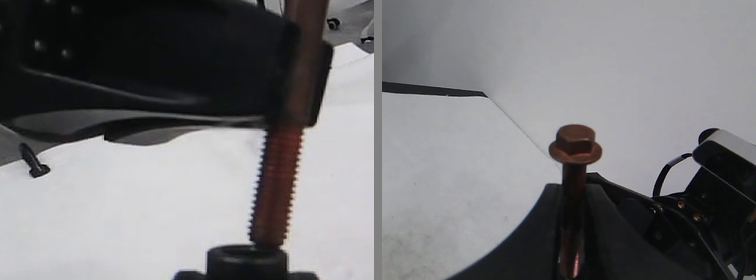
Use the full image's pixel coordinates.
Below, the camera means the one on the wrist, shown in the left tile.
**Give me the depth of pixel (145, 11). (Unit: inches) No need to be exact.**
~5 inches.

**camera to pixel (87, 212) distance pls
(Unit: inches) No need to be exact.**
~23 inches.

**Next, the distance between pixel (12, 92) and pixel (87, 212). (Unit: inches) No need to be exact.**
~18 inches.

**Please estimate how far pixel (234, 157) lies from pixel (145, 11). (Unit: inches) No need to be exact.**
~19 inches.

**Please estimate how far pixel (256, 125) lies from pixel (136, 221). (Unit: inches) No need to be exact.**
~18 inches.

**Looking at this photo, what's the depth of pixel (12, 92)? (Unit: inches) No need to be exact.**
~6 inches.

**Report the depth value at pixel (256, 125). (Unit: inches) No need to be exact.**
~5 inches.

